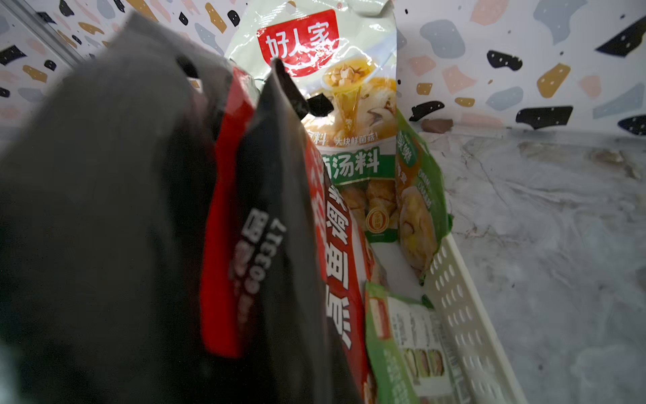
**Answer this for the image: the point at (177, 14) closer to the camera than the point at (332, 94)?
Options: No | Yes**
No

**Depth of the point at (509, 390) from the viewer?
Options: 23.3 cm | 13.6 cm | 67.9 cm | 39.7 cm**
13.6 cm

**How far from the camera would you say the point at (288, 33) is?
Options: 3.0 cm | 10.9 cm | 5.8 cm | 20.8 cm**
20.8 cm

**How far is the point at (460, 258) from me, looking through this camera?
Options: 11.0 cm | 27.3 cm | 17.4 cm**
17.4 cm

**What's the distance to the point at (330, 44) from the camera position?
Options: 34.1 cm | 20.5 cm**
20.5 cm

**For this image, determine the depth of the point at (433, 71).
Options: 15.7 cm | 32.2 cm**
32.2 cm

